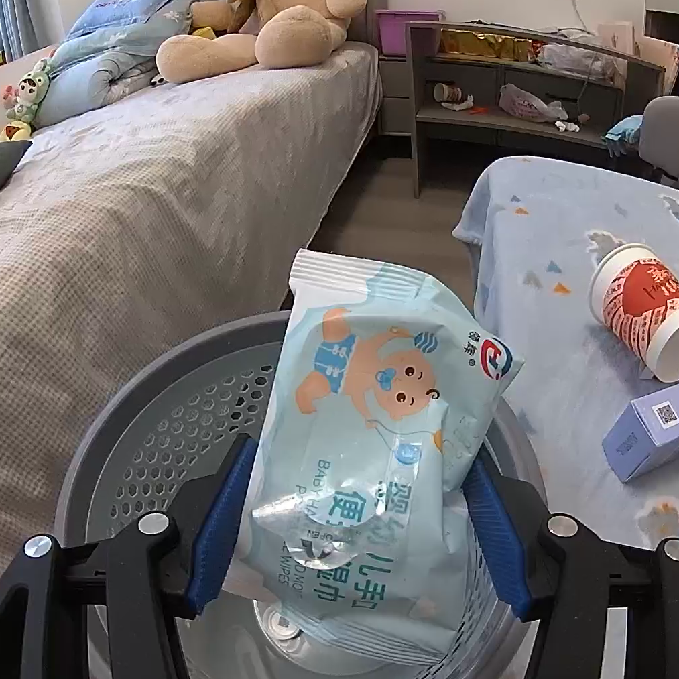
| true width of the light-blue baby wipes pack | 5 cm |
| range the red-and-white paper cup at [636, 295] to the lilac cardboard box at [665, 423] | 9 cm |
